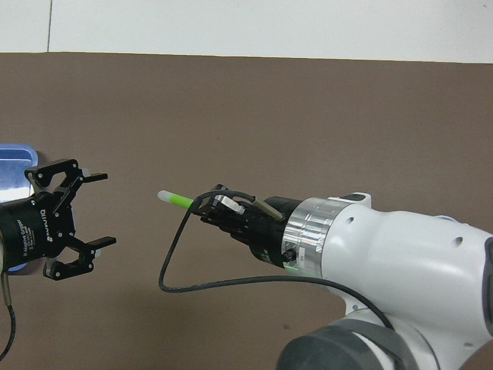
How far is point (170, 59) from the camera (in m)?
0.929
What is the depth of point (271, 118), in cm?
92.3
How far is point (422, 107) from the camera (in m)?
0.926
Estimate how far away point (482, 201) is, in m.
0.892
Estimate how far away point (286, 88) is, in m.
0.928
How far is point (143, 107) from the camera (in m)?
0.921
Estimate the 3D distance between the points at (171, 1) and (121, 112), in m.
0.297
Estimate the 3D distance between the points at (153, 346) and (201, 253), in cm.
21.4
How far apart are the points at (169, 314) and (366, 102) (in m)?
0.647
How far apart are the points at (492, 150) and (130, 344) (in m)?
0.899
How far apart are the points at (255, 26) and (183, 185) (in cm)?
41.2
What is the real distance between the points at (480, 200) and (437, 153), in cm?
13.7
